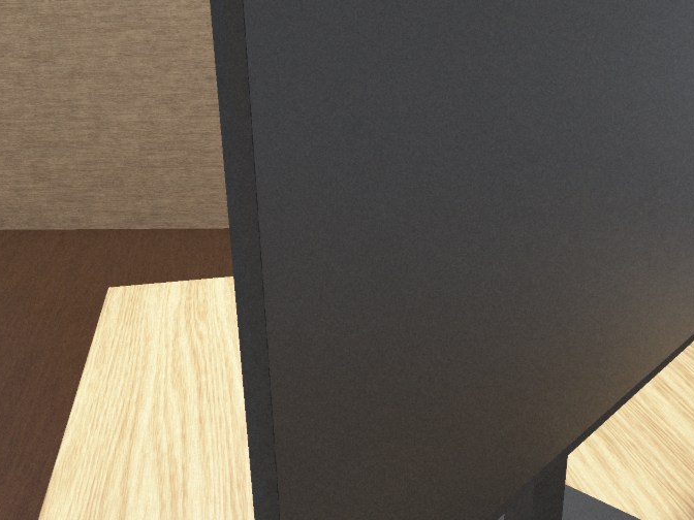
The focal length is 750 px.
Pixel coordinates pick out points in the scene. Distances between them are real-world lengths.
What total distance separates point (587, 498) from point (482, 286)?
15.12 inches

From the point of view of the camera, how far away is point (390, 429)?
1.368 feet

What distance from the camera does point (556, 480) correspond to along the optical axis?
0.634 metres

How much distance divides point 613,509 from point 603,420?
0.393 feet

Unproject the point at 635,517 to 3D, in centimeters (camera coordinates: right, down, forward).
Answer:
(26.9, 24.0, 70.7)

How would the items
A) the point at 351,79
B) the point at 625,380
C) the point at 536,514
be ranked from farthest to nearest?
the point at 625,380, the point at 536,514, the point at 351,79

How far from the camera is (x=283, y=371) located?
34.2 cm

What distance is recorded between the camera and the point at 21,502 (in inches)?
86.35

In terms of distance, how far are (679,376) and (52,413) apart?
7.418ft

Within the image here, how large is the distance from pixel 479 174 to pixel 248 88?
0.174m

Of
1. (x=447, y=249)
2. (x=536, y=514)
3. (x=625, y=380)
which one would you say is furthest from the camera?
(x=625, y=380)

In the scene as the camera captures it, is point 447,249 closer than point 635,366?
Yes

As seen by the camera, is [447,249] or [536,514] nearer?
[447,249]

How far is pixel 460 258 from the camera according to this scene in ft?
1.402

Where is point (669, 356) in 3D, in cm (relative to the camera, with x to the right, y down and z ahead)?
(31.8, 9.5, 74.7)

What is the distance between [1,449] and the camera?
8.022 ft

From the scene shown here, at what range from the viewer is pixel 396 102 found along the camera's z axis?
0.355 meters

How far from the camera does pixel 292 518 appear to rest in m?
0.372

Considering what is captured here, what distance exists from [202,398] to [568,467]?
439mm

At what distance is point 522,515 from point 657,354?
215 mm

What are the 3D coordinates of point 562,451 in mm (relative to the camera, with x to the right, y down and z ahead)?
(172, 153, 605)

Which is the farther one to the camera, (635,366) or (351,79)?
(635,366)

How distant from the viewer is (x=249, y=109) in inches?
11.53
